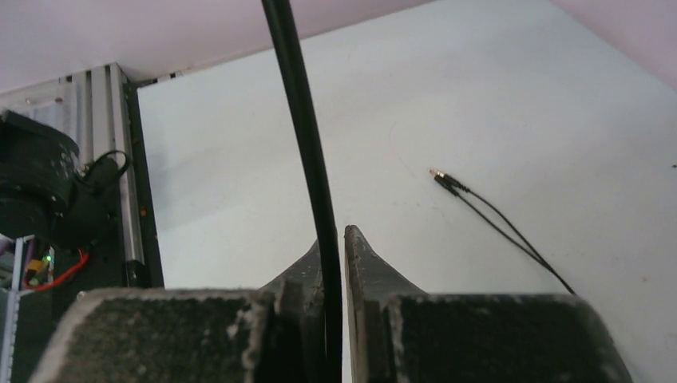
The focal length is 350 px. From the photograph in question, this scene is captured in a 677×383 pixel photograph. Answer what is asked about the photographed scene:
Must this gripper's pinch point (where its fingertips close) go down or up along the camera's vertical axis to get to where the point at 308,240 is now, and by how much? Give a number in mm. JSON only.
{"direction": "down", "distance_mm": 36}

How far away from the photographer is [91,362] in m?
0.030

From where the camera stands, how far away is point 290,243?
379 mm

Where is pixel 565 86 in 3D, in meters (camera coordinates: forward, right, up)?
(0.485, 0.320, 0.150)

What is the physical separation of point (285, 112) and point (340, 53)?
14.7cm

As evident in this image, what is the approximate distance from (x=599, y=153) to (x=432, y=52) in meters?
0.274

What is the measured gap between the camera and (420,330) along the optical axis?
0.031 metres

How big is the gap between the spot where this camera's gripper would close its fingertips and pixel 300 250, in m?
0.234

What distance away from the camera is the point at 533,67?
1.671 ft

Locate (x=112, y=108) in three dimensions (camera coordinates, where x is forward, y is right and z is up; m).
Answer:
(0.515, -0.347, 0.126)

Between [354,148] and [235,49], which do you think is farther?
[235,49]

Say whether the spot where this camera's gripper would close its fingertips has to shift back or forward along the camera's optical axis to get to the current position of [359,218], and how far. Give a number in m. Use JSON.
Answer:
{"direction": "forward", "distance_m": 0.242}

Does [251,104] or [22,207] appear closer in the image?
[22,207]

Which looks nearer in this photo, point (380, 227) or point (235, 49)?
point (380, 227)

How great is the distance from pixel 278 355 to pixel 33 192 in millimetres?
355

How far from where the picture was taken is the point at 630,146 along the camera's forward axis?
426 millimetres

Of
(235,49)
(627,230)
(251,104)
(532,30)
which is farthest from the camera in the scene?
(235,49)

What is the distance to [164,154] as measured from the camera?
45.4 centimetres

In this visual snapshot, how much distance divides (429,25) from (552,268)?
0.427m

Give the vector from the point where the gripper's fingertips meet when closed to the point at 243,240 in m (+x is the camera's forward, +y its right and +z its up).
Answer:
(0.235, -0.108, -0.036)

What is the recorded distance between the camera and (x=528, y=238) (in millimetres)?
368

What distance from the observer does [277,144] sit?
17.87 inches

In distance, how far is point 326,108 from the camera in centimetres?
48.5

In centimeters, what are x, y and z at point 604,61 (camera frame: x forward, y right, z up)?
(50.9, 39.5, 19.5)

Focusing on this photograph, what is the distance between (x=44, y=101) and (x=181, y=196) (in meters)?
0.308

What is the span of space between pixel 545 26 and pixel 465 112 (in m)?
0.249

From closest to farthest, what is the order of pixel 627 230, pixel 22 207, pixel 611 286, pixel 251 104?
pixel 22 207, pixel 611 286, pixel 627 230, pixel 251 104
